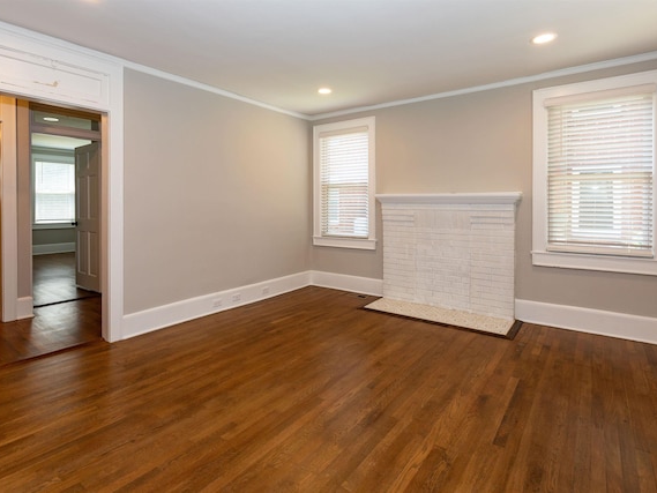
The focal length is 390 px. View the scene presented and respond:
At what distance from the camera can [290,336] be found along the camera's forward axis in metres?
3.76

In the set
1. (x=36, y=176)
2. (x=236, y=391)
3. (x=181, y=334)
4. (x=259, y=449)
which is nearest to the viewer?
(x=259, y=449)

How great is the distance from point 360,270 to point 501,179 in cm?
218

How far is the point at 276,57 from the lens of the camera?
3496 millimetres

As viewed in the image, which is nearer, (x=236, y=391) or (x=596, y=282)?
(x=236, y=391)

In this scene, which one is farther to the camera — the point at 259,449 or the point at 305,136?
the point at 305,136

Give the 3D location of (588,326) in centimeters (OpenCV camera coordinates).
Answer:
(257, 79, 391)

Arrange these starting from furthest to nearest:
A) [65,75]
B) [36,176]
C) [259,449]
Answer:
[36,176], [65,75], [259,449]

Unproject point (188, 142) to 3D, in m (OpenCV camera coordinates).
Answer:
(-1.50, -1.11, 4.14)

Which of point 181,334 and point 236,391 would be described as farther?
point 181,334

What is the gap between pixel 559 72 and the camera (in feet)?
12.9

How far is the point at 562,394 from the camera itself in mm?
2652

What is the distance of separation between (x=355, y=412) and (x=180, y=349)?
5.84 feet

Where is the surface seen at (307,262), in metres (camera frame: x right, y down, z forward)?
(-0.32, 0.25, 6.02)

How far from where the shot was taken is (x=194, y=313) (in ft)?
14.0

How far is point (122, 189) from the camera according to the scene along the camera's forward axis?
358cm

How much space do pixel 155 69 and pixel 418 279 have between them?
3.73 metres

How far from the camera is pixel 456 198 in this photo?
14.8 feet

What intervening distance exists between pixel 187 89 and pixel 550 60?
357cm

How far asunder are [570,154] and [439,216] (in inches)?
57.1

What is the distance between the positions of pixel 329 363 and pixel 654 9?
11.1 feet

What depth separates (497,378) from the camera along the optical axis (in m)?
2.89

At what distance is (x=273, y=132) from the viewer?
17.2 ft
